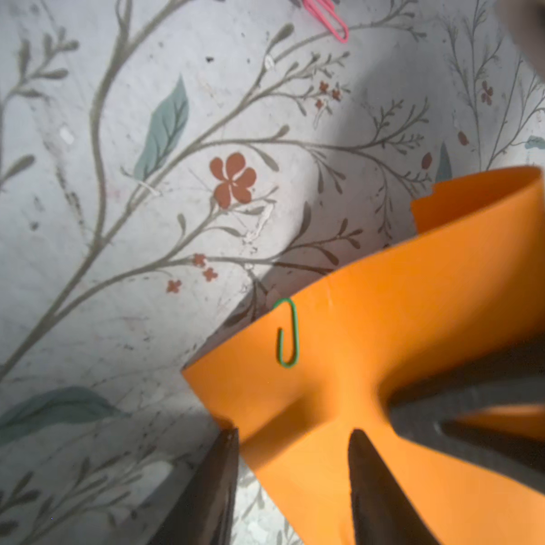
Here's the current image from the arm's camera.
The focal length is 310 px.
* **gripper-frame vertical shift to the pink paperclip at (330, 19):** Up: 11.4 cm.
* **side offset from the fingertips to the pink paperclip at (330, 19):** Right: 1.5 cm.
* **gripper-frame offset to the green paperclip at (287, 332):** Left: 0.1 cm; up: 2.8 cm; forward: 1.6 cm.
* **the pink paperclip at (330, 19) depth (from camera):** 11.0 cm.
